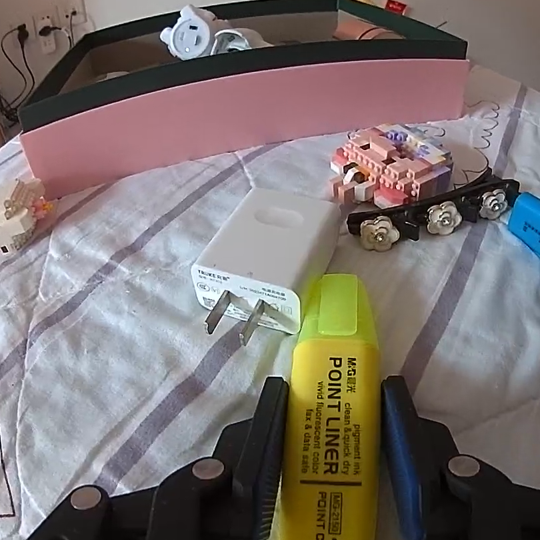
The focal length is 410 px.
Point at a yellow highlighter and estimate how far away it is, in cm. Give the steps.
Pixel: (334, 434)
Edges: (285, 437), (379, 442)
Span in pixels = √((379 - 285)² + (442 - 437)²) = 94 px
Physical span ≈ 2.4 cm
Depth = focal length · physical span / span in pixels = 410 · 2.4 / 94 = 10.5 cm
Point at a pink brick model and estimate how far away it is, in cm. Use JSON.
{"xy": [394, 164], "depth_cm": 17.6}
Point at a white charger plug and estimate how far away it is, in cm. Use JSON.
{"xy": [267, 254], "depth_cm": 13.2}
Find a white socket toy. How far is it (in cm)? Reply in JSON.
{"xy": [191, 34], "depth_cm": 28.6}
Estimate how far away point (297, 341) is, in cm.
12.1
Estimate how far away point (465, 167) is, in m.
0.21
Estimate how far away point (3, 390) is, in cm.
10.9
